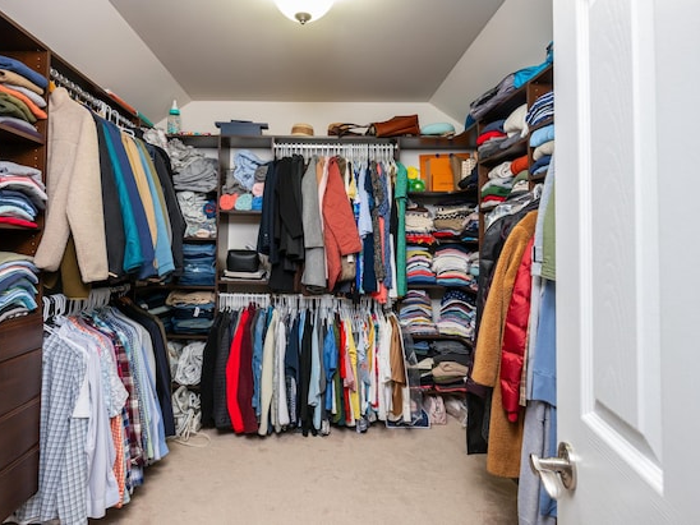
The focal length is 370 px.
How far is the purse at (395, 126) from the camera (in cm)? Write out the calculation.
Edge pixels: (372, 128), (419, 124)
True size ≈ 34.6 cm
Size in pixels = √((419 - 372)² + (128 - 124)²) = 47 px
Depth = focal length · true size / size in pixels = 370 · 34.6 / 47 = 272.4 cm
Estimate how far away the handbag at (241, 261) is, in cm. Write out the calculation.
Edge pixels: (226, 261), (260, 261)
True size ≈ 24.8 cm
Size in pixels = 260 - 226 = 34 px
Depth = focal length · true size / size in pixels = 370 · 24.8 / 34 = 269.9 cm
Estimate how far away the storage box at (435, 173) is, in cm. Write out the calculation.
Edge pixels: (437, 154), (437, 192)
True size ≈ 29.1 cm
Size in pixels = 192 - 154 = 38 px
Depth = focal length · true size / size in pixels = 370 · 29.1 / 38 = 283.3 cm
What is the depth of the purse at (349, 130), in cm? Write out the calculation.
Edge pixels: (327, 129), (370, 129)
True size ≈ 31.9 cm
Size in pixels = 370 - 327 = 43 px
Depth = focal length · true size / size in pixels = 370 · 31.9 / 43 = 274.5 cm
